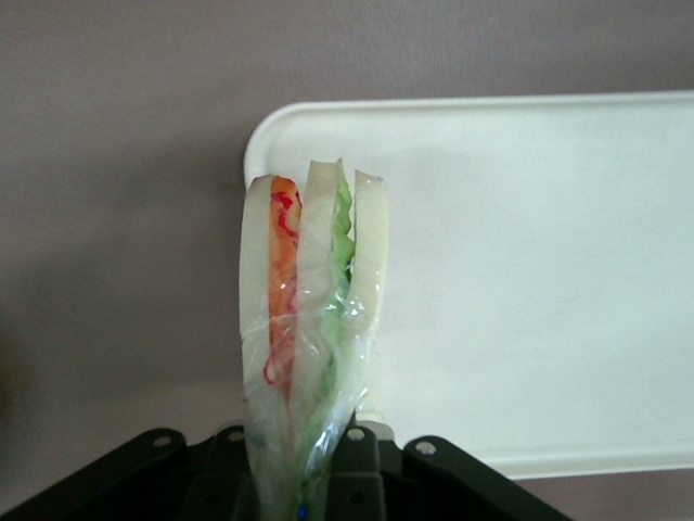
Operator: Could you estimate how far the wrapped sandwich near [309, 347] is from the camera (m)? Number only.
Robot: 0.116
